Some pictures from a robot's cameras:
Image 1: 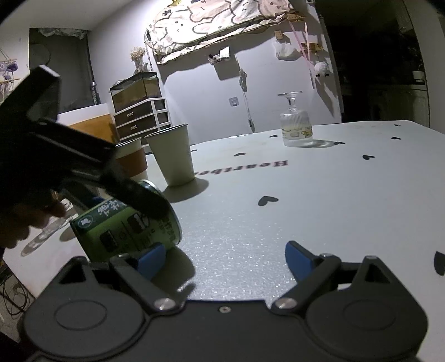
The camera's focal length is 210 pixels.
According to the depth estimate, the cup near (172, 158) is 0.339 meters from the camera.
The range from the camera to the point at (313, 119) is 1.107 meters.
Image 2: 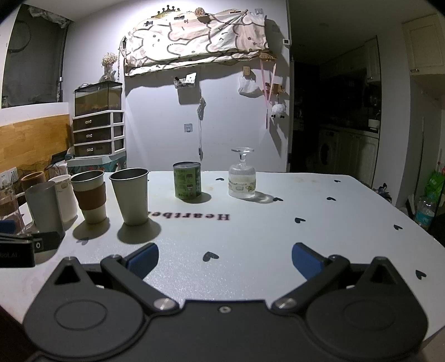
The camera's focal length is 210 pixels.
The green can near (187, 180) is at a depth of 0.496 meters.
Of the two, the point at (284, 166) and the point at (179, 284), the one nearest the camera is the point at (179, 284).
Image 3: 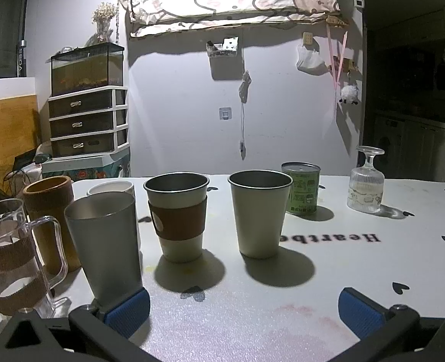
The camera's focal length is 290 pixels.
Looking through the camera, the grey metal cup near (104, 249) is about 0.245 meters away.
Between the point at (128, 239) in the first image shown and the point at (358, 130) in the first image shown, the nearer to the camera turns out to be the point at (128, 239) in the first image shown.
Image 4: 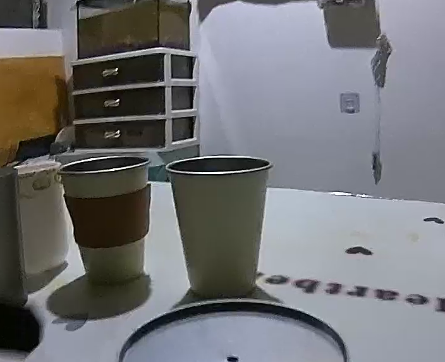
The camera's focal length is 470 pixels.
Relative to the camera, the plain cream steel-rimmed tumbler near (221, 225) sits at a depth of 0.337 meters.
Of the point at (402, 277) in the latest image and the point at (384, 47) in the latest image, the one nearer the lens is the point at (402, 277) in the latest image.
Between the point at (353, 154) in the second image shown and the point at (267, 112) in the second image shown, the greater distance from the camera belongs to the point at (353, 154) in the second image shown.
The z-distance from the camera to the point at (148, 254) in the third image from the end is 0.113 meters.
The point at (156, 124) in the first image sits 1.153 meters from the camera.
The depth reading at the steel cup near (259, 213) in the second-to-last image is 0.337 meters.
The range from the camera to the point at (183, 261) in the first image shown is 0.178 meters.
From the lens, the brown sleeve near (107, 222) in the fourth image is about 0.374 meters away.
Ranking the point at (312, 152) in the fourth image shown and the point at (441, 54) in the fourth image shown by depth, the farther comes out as the point at (312, 152) in the fourth image shown.
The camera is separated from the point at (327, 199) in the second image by 0.506 meters.
